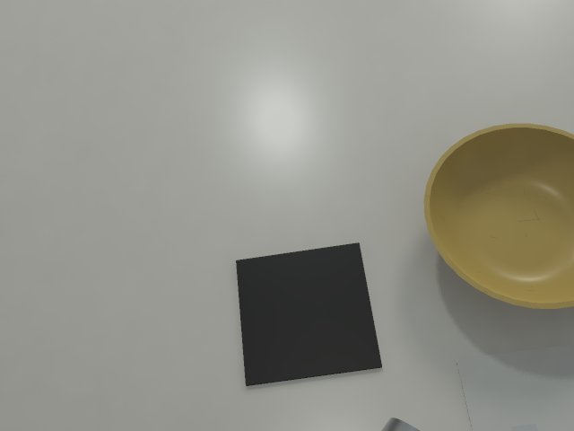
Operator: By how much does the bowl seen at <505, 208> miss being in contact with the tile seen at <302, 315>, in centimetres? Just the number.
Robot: 4
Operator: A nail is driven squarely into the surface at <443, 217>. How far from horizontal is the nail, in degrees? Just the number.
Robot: 42
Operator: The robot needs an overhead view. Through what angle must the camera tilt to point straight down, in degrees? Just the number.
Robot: 28
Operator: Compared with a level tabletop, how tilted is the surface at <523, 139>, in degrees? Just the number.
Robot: 58
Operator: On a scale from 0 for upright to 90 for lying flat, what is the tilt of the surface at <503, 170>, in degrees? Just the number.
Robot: 51
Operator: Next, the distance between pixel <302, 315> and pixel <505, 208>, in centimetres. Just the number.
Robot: 13
